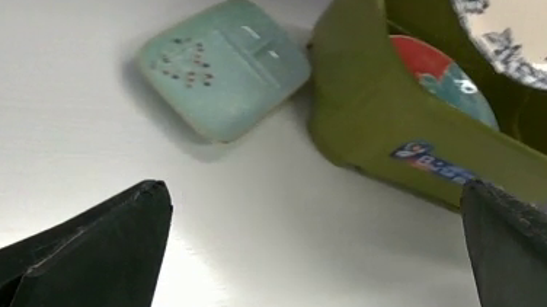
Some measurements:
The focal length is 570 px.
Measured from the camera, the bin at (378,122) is 0.594 m away.
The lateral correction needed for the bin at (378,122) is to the right.
